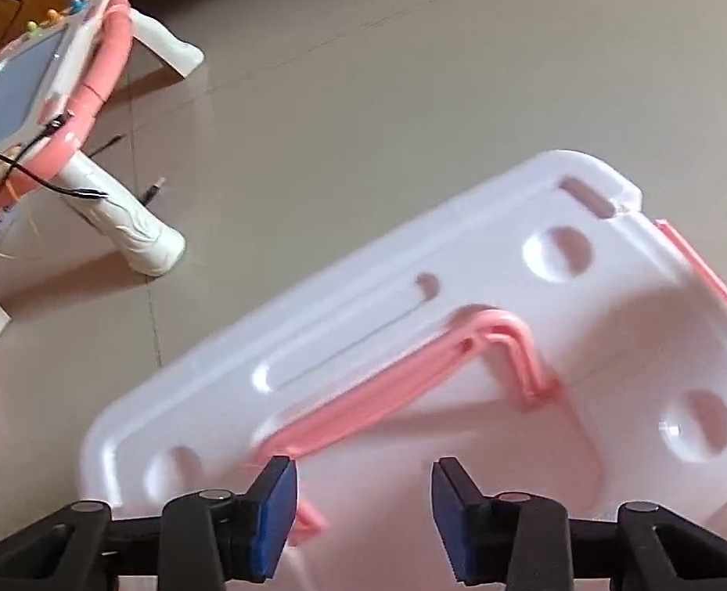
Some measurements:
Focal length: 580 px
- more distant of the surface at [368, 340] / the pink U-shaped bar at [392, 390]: The surface at [368, 340]
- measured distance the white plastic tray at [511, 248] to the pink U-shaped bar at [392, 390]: 8.7 centimetres
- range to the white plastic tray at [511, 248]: 23.7 centimetres
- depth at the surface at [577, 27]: 55.4 centimetres
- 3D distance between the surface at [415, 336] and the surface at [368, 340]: 1.9 centimetres
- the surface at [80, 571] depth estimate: 6.7 centimetres
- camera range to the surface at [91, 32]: 51.3 centimetres
